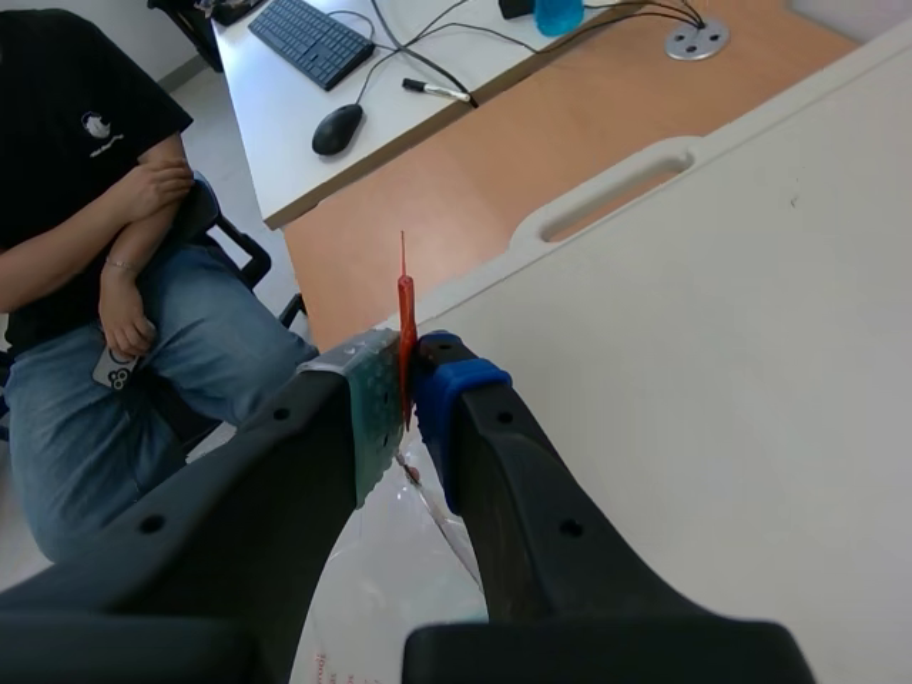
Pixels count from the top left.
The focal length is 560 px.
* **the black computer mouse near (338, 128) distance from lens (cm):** 82.7
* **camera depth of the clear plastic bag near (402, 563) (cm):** 27.7
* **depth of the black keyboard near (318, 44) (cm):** 99.9
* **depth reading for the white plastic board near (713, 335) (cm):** 27.6
